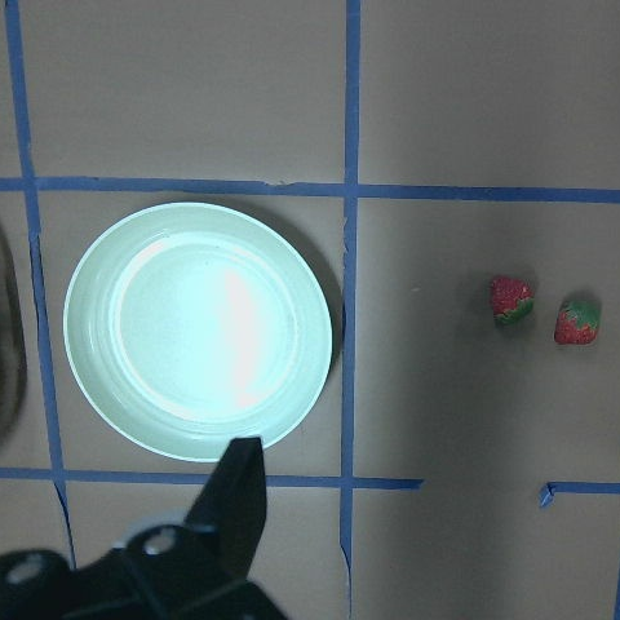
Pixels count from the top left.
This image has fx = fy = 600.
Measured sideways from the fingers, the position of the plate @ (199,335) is seventeen centimetres to the left.
